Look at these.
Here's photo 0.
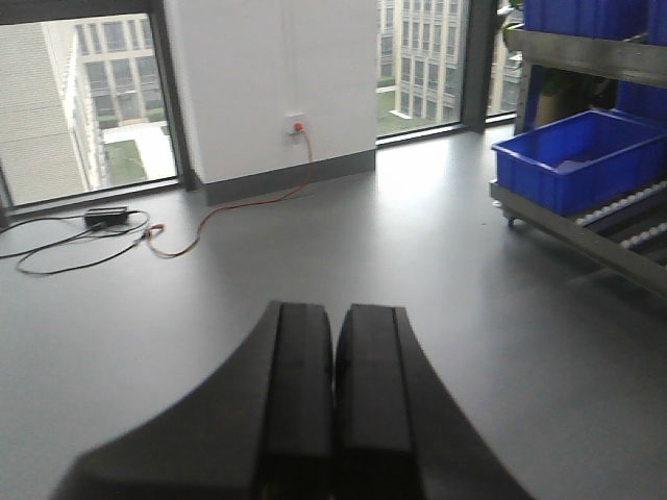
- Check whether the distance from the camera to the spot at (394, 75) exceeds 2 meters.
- yes
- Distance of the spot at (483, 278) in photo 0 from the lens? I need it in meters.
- approximately 1.76 meters
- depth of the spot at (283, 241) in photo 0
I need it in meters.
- approximately 2.04 meters
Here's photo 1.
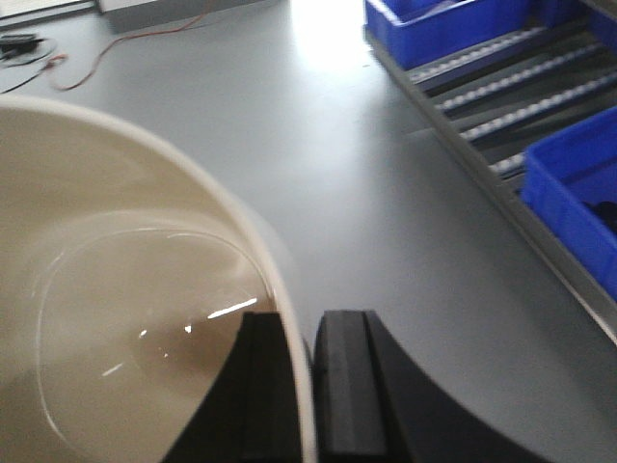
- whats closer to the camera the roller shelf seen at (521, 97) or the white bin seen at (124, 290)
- the white bin
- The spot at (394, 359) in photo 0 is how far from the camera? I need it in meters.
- approximately 0.10 meters
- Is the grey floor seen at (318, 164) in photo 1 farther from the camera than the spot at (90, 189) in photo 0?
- no
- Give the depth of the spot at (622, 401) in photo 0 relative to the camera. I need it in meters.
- approximately 1.27 meters
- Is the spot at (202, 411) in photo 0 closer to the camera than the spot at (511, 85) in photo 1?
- yes
